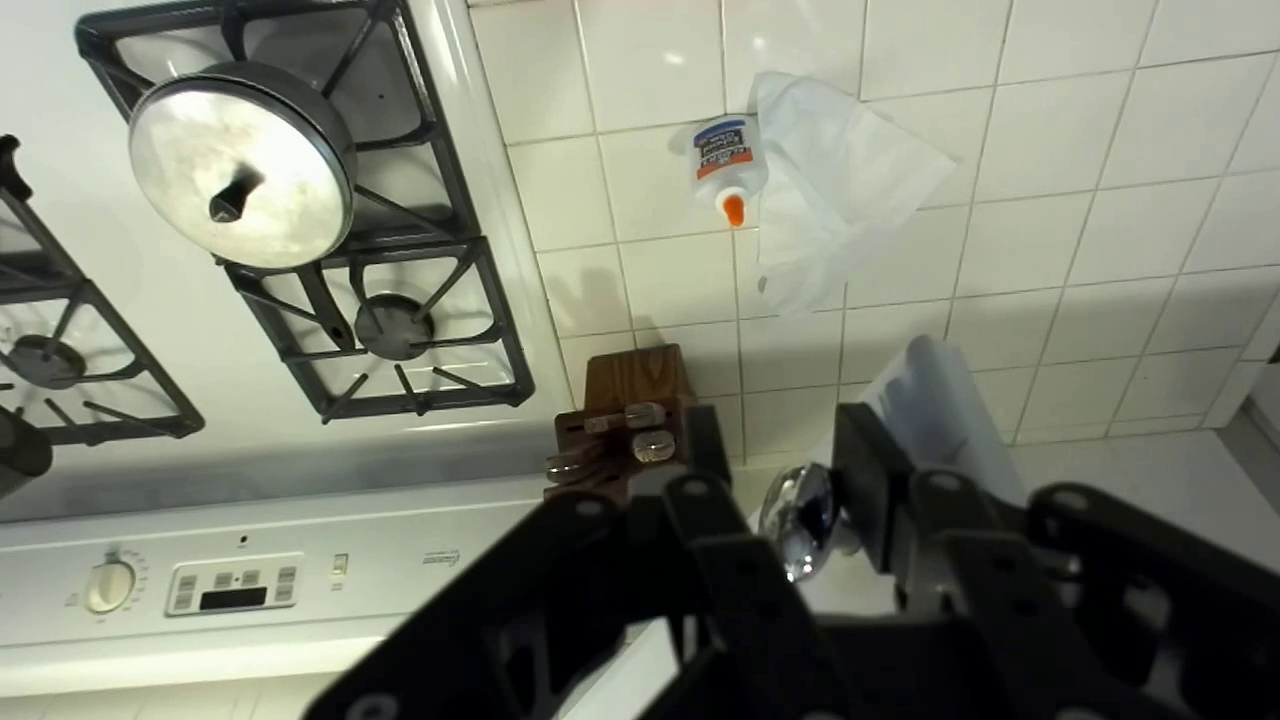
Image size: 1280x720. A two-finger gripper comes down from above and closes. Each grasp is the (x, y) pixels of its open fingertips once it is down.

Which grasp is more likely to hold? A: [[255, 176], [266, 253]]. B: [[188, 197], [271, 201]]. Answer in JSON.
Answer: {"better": "B", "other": "slips"}

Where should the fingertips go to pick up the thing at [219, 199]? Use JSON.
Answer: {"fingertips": [[199, 185], [260, 211]]}

